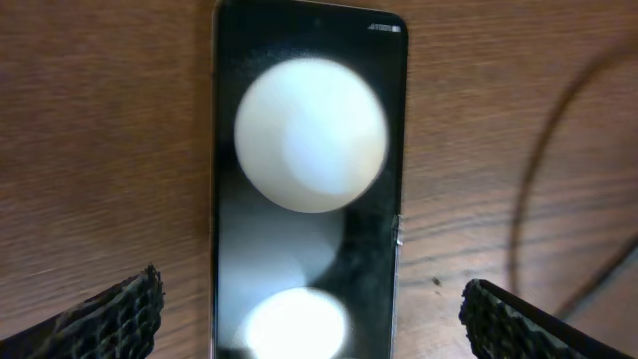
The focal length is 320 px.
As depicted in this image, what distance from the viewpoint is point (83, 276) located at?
0.11 meters

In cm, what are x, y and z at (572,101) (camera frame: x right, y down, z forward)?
(11.9, -3.7, 15.1)

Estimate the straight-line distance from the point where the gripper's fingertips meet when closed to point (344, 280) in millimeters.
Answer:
37

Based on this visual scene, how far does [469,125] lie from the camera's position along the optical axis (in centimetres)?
14.1

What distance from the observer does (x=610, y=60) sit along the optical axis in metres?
0.15

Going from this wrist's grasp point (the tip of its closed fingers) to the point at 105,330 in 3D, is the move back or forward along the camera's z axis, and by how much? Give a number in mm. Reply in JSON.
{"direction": "back", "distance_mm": 25}

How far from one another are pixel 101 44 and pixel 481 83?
15.0 cm

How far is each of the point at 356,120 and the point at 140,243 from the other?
92mm

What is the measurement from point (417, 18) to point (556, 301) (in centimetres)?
14.7

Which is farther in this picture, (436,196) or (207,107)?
(436,196)

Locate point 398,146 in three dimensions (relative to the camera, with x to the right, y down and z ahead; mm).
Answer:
(32, -14, 132)

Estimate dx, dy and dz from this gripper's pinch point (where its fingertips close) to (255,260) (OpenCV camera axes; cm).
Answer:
(-2.3, -0.4, 2.6)

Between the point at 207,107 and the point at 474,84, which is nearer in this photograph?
the point at 207,107

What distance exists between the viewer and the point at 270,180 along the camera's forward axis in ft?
0.39

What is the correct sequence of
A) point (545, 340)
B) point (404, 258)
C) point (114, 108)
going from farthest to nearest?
point (404, 258) > point (114, 108) > point (545, 340)

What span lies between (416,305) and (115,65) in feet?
0.49

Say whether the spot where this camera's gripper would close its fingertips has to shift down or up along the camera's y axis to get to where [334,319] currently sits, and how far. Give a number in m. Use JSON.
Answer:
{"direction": "down", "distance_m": 0.022}

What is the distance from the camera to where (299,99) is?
0.391 feet

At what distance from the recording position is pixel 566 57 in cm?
14.9

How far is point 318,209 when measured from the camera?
12.4 centimetres

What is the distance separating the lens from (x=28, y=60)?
0.11 metres

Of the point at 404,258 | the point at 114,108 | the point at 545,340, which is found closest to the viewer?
the point at 545,340

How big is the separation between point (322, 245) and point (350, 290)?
0.074 ft

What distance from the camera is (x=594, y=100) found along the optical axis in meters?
0.15

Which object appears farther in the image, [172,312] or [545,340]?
[172,312]

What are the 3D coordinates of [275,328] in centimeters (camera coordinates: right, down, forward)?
(-1.7, 5.7, 12.5)

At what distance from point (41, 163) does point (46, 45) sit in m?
0.04
